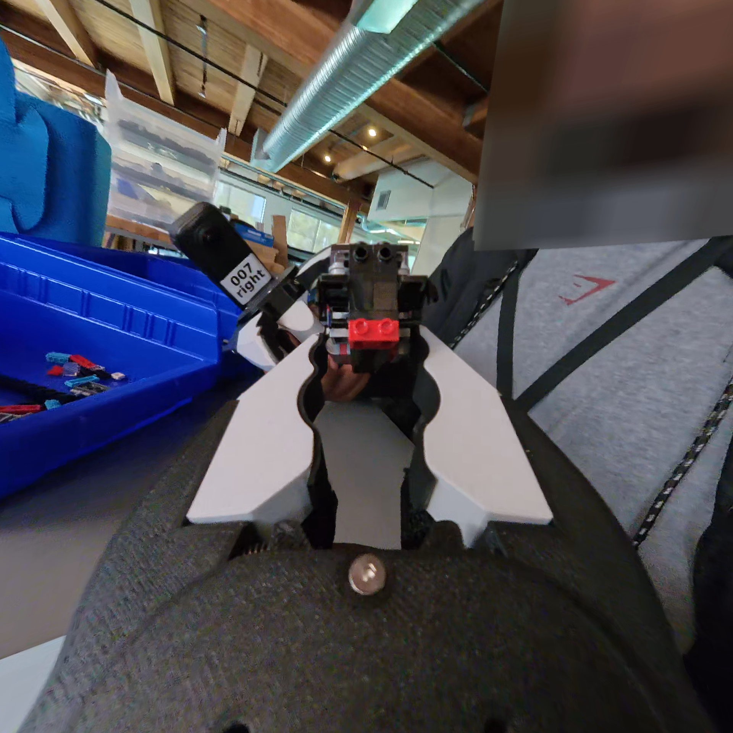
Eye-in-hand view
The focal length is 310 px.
Tell me how far it is between the lego model near column 373, row 309 and the blue foam carrier near column 47, row 166.
A. 0.86 meters
B. 0.55 meters

B.

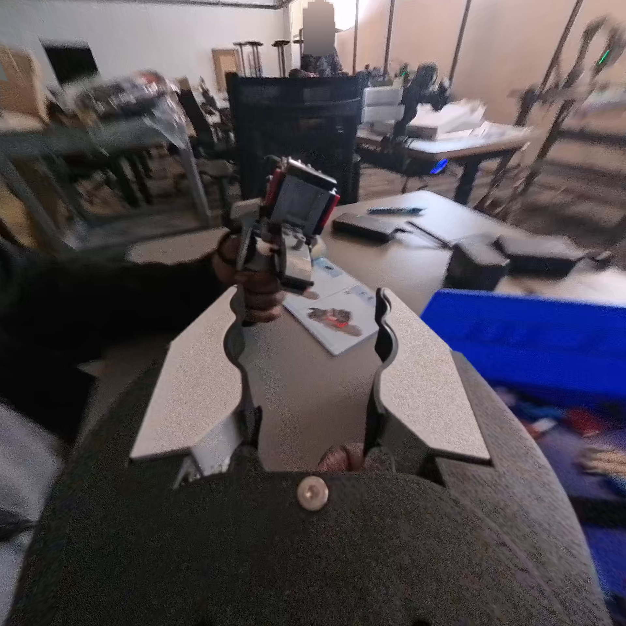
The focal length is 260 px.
Tell me how far it is between the table near column 389, row 257 and the instruction booklet near column 335, row 315.
A. 0.19 meters
B. 0.09 meters

A.

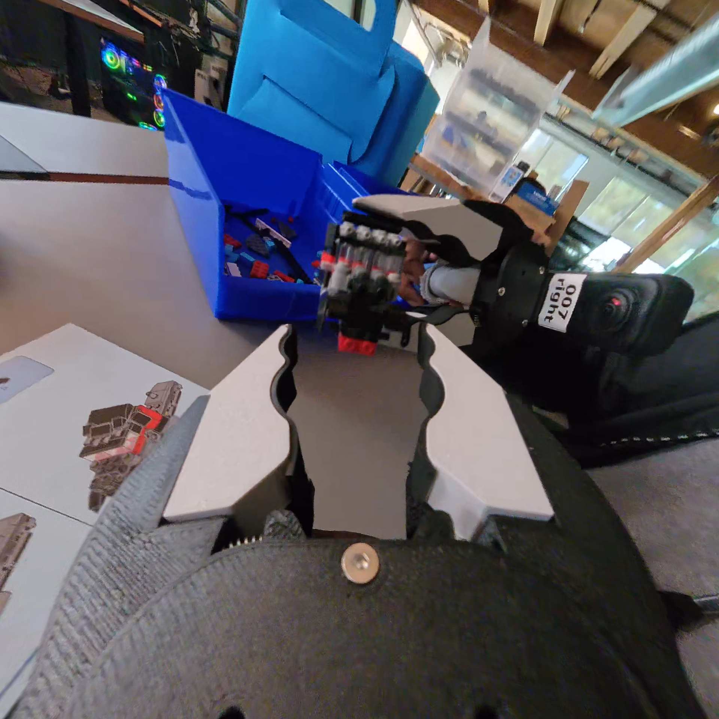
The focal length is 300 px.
Tell me how far it is between the part-built model near column 360, row 280 and the spot at column 688, row 528.
A. 0.44 meters
B. 0.30 meters

B.

